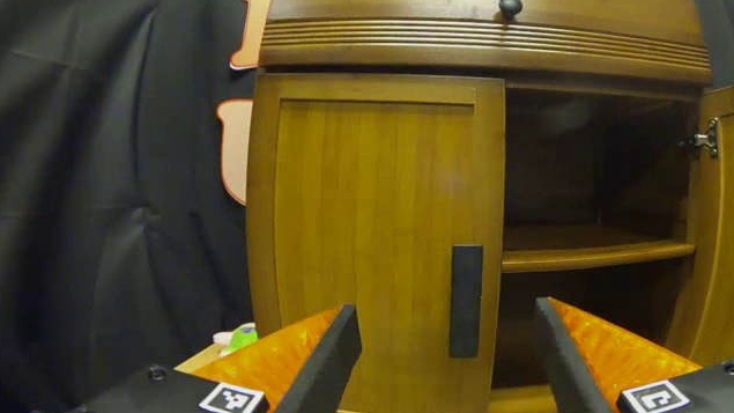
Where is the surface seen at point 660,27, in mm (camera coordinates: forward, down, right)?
(298, -241, 361)

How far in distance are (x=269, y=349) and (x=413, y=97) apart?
32.4 centimetres

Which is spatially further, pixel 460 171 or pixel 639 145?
pixel 639 145

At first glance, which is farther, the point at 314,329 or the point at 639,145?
the point at 639,145

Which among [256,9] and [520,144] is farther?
[256,9]

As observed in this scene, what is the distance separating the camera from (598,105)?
0.42m

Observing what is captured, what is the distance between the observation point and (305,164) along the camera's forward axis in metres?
0.40

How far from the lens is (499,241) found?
0.37 meters

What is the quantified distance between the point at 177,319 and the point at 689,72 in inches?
53.33

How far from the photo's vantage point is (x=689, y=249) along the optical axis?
0.34 meters

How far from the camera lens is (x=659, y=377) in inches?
2.85

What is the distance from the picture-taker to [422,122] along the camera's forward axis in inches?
14.79

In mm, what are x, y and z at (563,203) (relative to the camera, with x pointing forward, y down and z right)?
(687, 4, 401)

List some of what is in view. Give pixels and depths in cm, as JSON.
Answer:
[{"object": "double-door shoe cabinet", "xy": [467, 53], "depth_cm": 35.2}, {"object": "round knob", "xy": [511, 7], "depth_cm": 32.3}, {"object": "dark vertical handle", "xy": [465, 301], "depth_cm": 35.0}]

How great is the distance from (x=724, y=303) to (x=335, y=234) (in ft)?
1.55

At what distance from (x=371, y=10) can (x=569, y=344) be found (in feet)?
1.34

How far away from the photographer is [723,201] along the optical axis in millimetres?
285

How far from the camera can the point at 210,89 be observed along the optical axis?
971mm
